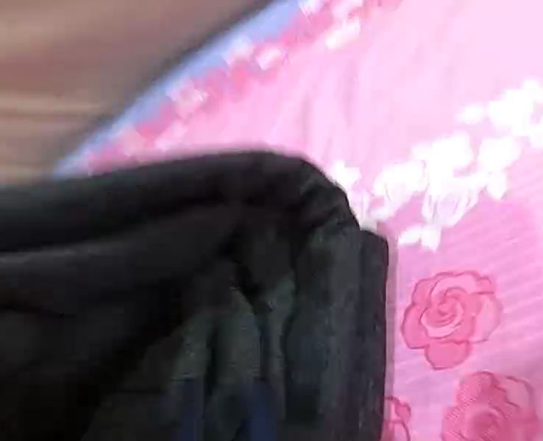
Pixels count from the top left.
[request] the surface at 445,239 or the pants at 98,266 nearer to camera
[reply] the pants at 98,266
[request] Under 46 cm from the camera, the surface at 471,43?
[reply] yes
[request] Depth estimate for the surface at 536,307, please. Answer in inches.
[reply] 4.7 in
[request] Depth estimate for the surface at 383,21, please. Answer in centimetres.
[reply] 30.7 cm
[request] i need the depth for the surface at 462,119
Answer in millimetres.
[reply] 191 mm
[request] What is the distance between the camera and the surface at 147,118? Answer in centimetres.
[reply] 50.5 cm
